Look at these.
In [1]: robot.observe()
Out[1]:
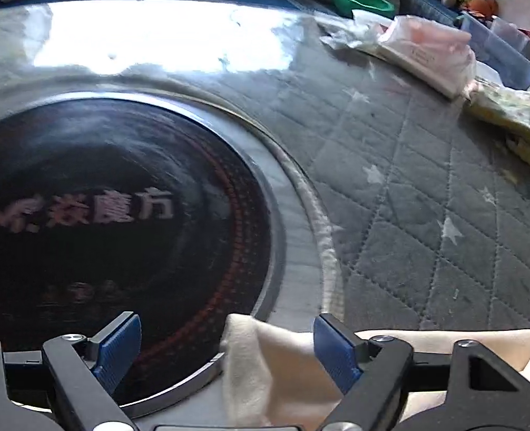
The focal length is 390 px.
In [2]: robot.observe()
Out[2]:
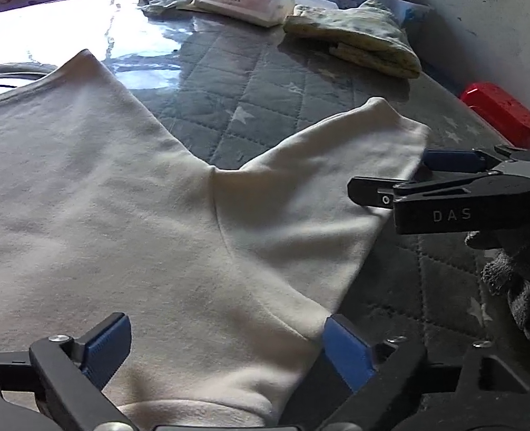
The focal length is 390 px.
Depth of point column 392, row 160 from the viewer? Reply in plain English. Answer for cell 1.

Looks like 12.1 inches.

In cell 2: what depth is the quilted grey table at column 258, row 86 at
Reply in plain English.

That's 14.2 inches.

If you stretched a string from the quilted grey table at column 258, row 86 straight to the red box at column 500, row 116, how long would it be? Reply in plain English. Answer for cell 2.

It's about 45.7 inches.

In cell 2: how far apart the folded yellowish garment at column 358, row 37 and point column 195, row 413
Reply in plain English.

Around 18.1 inches.

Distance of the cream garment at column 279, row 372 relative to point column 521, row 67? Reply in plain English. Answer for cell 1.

They're about 62.4 inches apart.

